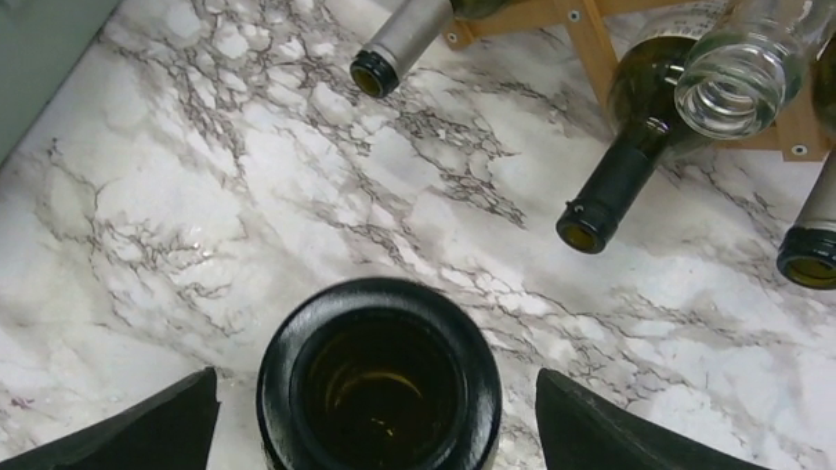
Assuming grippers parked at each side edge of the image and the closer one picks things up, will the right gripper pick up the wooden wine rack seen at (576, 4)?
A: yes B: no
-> A
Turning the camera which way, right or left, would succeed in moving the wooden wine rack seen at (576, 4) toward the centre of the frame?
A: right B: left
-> A
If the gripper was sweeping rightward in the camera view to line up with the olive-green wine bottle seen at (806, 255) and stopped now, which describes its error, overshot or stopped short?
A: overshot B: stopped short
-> B
